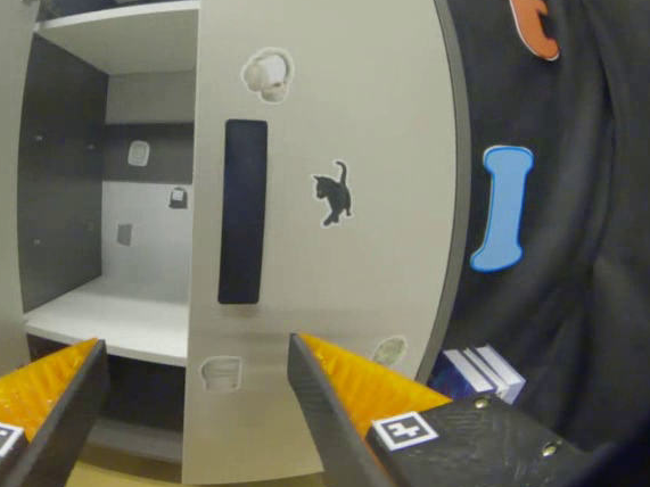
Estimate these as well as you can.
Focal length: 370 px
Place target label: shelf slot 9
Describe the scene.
A gripper with orange-padded jaws faces a pale cabinet with a sliding door, its left side open to show mostly empty shelves. The door has a dark recessed handle and several stickers. To the right, dark fabric hangs with colourful letter-like shapes on it, and a few books or boxes sit below.
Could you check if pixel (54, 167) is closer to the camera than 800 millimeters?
yes
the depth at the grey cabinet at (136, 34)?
351 millimeters
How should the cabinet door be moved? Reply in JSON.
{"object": "cabinet door", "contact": "dark recessed handle", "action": "press lightly inside the recess and slide sideways", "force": "gentle", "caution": "avoid scraping the stickers"}
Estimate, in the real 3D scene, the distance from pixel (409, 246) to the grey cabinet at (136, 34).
438 millimeters
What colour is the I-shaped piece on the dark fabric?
Light blue
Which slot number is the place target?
Slot 9
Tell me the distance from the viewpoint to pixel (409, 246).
338 millimeters
